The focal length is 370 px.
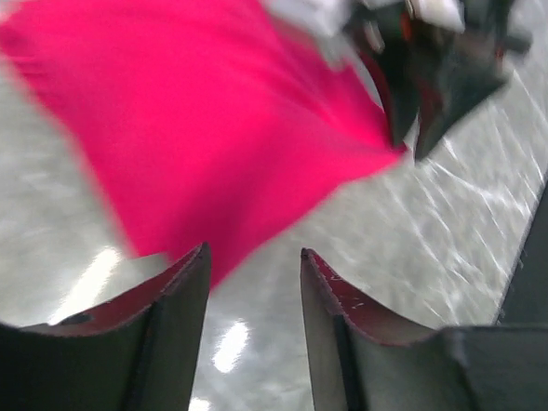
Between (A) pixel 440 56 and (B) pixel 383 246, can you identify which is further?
(B) pixel 383 246

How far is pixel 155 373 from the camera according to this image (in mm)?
79

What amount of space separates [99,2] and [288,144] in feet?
0.53

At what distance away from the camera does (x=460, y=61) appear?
173 mm

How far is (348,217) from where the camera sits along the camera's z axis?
298mm

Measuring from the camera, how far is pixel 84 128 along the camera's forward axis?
0.24m

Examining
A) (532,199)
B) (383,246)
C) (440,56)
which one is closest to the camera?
(440,56)

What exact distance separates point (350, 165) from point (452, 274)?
14.0 centimetres

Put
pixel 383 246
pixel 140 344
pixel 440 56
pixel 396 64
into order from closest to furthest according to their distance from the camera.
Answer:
pixel 140 344 → pixel 440 56 → pixel 396 64 → pixel 383 246

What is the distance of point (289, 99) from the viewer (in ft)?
0.91

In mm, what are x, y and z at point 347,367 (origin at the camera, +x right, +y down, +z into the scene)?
(12, 27, 60)

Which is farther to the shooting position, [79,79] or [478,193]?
[478,193]

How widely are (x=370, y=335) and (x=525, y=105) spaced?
0.42 m

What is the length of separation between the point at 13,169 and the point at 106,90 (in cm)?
7.7

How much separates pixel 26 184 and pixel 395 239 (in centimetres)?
27.7

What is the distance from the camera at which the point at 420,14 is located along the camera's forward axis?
174 mm

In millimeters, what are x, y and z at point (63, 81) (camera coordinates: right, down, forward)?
(-139, -82, 237)

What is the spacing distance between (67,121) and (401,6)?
0.21 m

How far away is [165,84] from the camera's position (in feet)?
0.82

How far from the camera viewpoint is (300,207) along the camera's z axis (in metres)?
0.28

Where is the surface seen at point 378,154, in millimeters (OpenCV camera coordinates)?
(83, -41, 293)

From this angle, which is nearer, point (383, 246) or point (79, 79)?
point (79, 79)

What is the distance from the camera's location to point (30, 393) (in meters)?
0.04
